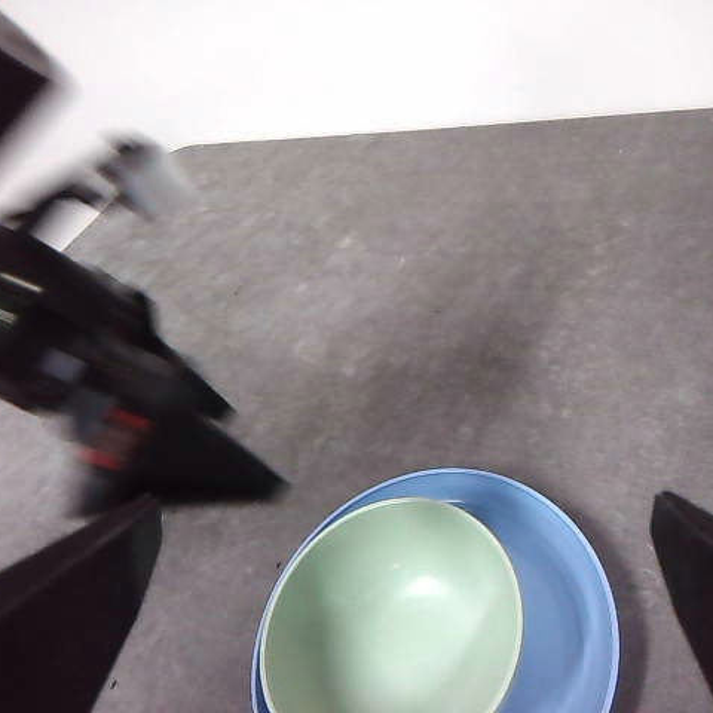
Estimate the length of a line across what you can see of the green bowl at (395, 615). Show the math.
Physical span ≈ 13.2 cm
Edge pixels: (269, 605), (520, 605)
Apparent span = 520 - 269 = 251 px
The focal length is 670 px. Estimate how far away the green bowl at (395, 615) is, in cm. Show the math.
Depth = focal length · physical span / apparent span = 670 · 13.2 / 251 = 35.2 cm
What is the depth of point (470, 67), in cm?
71.9
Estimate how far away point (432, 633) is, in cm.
37.8
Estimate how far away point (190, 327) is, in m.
0.664
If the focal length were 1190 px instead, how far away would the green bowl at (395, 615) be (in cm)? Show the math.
Depth = focal length · physical span / apparent span = 1190 · 13.2 / 251 = 62.6 cm
